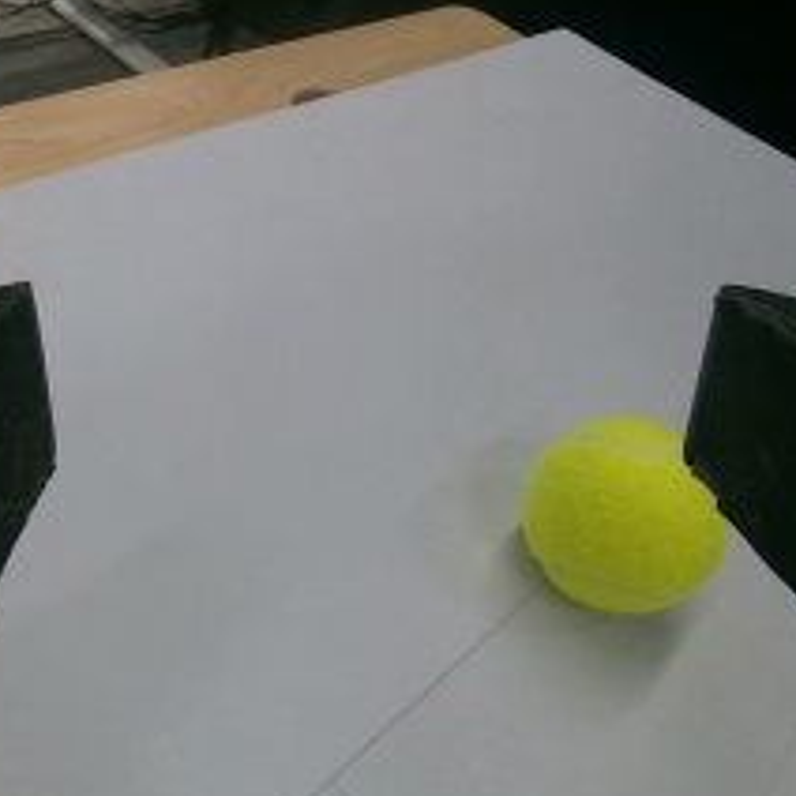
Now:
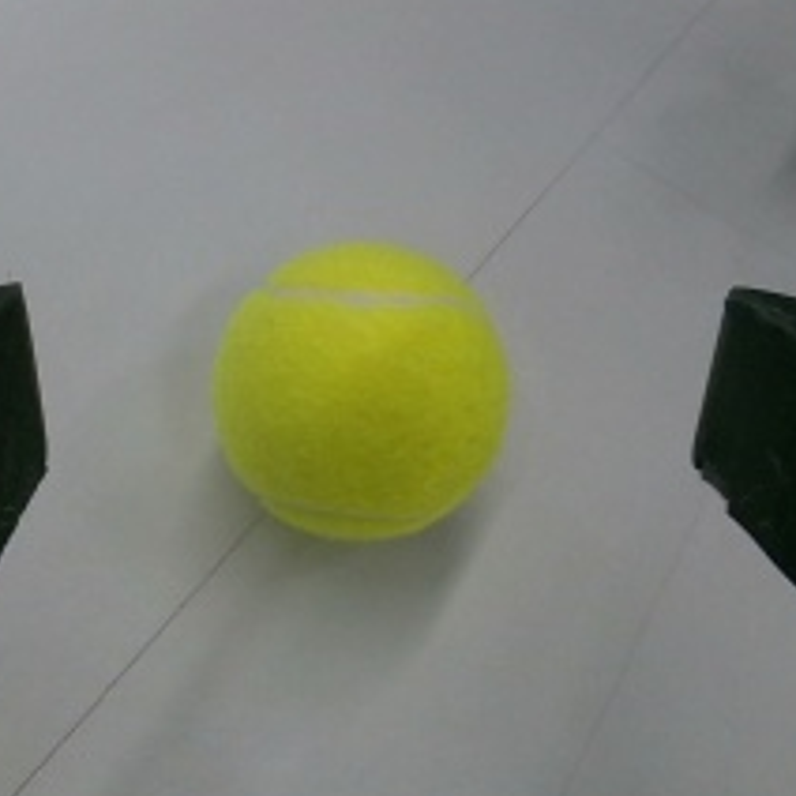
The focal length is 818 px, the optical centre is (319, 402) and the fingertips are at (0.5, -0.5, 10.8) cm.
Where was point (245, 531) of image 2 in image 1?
[530, 594]
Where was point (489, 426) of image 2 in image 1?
[719, 544]
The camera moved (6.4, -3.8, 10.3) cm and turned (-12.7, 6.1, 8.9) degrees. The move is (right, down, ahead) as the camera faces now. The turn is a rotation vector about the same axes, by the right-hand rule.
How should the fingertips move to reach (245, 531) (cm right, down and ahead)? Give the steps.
In image 1: (530, 594)
Lens distortion: small
Without the rotation = (530, 594) rotated by (12.7, -6.1, -8.9) degrees = (448, 381)
Disparity in x = 448 - 245 = 203 px
Pixels from centre = 448 - 319 = 129 px
Depth = (focal length · move right - pixels from centre · move ahead) / disparity = (818 · 6.4 - 129 · 10.3) / 203 = (5235.2 - 1328.7) / 203 = 3906.5 / 203 = 19.2 cm
Right of the camera = (x - centre x) · depth / focal length = (245 - 319) · 19.2 / 818 = -1.7 cm
Down from the camera = (y - centre y) · depth / focal length = (531 - 402) · 19.2 / 818 = 3.0 cm
From the fingertips = (right, down, depth) - fingertips = (-1.7, 3.0, 19.2) - (0.5, -0.5, 10.8) = (-2.2, 3.5, 8.4) cm
Would the fingertips close on that exact spot? no
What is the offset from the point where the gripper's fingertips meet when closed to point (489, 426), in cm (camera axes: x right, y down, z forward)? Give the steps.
In image 1: (719, 544)
Lens distortion: small
Without the rotation = (719, 544) rotated by (12.7, -6.1, -8.9) degrees = (617, 306)
Disparity in x = 617 - 489 = 128 px
Pixels from centre = 617 - 319 = 298 px
Depth = (focal length · move right - pixels from centre · move ahead) / disparity = (818 · 6.4 - 298 · 10.3) / 128 = (5235.2 - 3069.4) / 128 = 2165.8 / 128 = 16.9 cm
Right of the camera = (x - centre x) · depth / focal length = (489 - 319) · 16.9 / 818 = 3.5 cm
Down from the camera = (y - centre y) · depth / focal length = (426 - 402) · 16.9 / 818 = 0.5 cm
From the fingertips = (right, down, depth) - fingertips = (3.5, 0.5, 16.9) - (0.5, -0.5, 10.8) = (3.0, 1.0, 6.1) cm
Would the fingertips close on that exact spot? no
